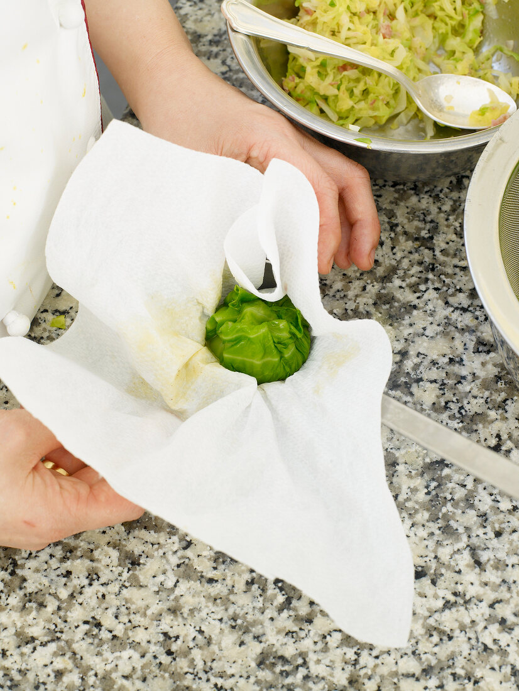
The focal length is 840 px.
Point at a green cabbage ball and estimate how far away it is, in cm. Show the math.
Pixel: (257, 337)
Endpoints: (208, 320), (309, 352)
Apparent span = √((309 - 208)² + (352 - 320)²) = 106 px
Actual span ≈ 6.0 cm
Distance from the camera = focal length · actual span / apparent span = 840 · 6.0 / 106 = 47.5 cm
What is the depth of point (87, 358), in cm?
48.7
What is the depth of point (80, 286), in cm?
46.5
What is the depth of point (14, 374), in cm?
42.6
